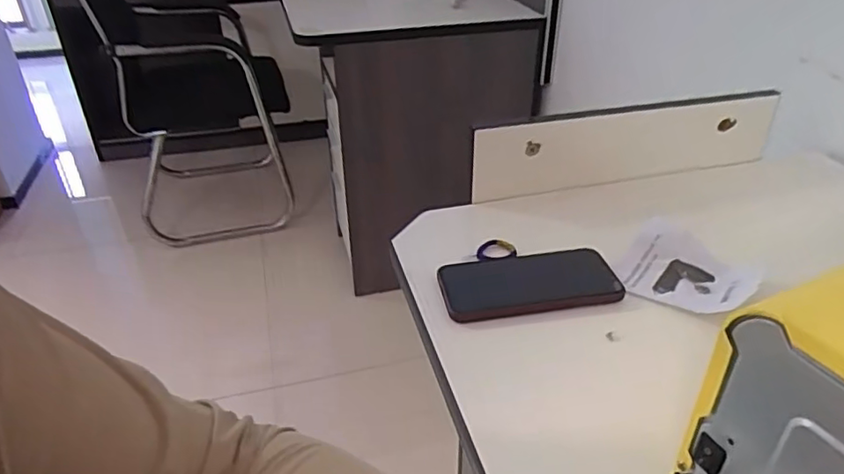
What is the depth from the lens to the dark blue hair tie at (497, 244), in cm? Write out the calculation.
Edges: (475, 253), (515, 247)
True span parallel to the image plane ~ 4.2 cm
Span in pixels = sqrt((515 - 475)**2 + (253 - 247)**2) = 40 px
Focal length ~ 590 px
Depth = focal length * true span / span in pixels = 590 * 4.2 / 40 = 62.0 cm
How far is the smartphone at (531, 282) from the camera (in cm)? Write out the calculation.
Edges: (442, 298), (615, 275)
True span parallel to the image plane ~ 16.5 cm
Span in pixels = sqrt((615 - 442)**2 + (298 - 275)**2) = 175 px
Depth = focal length * true span / span in pixels = 590 * 16.5 / 175 = 55.6 cm
